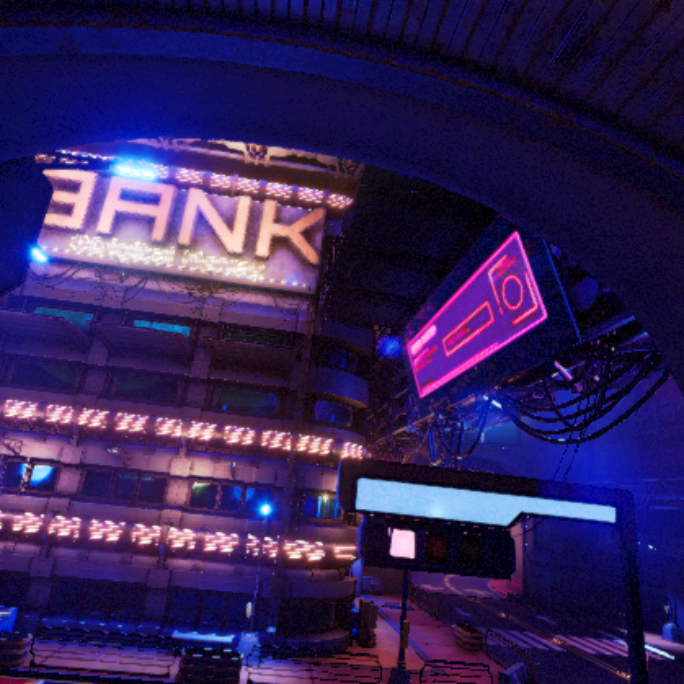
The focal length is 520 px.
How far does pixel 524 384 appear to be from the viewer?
58.6 ft

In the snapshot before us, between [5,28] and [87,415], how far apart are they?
21.9 meters

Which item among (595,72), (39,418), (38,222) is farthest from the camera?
(39,418)

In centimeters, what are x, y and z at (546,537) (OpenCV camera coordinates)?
(1855, 1767, 4920)

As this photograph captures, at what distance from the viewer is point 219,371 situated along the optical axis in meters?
26.6

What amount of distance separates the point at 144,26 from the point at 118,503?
2358 centimetres

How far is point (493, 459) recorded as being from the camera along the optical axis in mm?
50215

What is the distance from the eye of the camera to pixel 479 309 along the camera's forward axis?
17.5 meters

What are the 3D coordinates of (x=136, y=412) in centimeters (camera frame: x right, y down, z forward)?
(-1001, 333, 2549)

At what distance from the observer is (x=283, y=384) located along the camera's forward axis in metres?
26.8

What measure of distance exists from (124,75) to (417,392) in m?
20.7

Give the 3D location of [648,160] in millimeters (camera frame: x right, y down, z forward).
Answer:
(3414, -2033, 5749)

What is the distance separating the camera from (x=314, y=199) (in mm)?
29249

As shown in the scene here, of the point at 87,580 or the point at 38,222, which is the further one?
the point at 87,580

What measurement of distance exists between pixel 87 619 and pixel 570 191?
25.5 meters

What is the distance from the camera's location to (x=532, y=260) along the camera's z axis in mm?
13890

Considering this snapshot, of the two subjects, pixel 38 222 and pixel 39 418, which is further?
pixel 39 418

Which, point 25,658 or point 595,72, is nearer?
point 595,72

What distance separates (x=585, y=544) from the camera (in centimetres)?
4871

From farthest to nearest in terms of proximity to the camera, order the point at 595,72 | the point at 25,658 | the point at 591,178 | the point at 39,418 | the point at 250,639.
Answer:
the point at 39,418 > the point at 250,639 > the point at 25,658 > the point at 591,178 > the point at 595,72

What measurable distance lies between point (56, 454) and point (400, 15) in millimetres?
25197

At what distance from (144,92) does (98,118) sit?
90 cm

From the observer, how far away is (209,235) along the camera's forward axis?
27.4 metres
